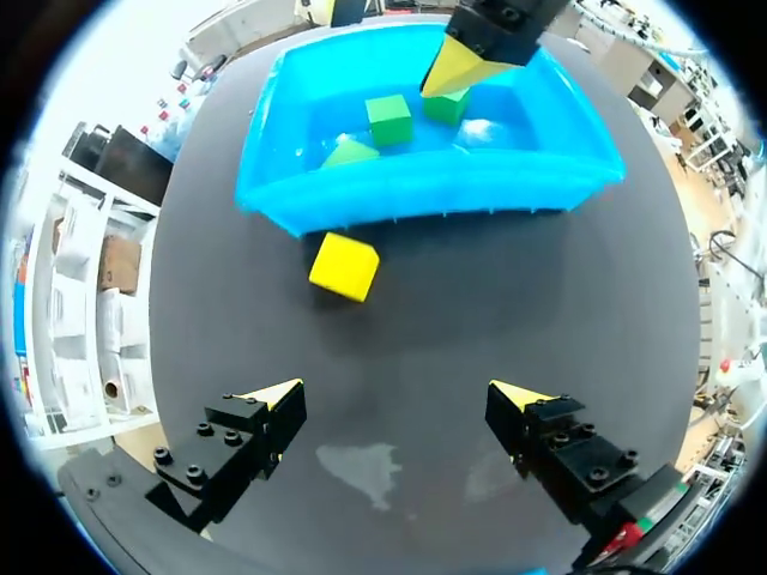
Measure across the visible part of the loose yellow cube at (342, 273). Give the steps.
Actual size: about 3.3 cm
Opposite edges: (335, 293), (355, 240)
Apparent size = sqrt((355 - 335)^2 + (293 - 240)^2) = 57 px
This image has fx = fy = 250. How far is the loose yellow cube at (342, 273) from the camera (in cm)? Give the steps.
Distance from the camera = focal length * actual size / apparent size = 250 * 3.3 / 57 = 14.5 cm
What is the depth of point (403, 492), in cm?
14.9
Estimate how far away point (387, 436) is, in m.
0.156
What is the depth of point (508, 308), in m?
0.160
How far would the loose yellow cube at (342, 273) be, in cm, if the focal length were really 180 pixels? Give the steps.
Distance from the camera = focal length * actual size / apparent size = 180 * 3.3 / 57 = 10.4 cm
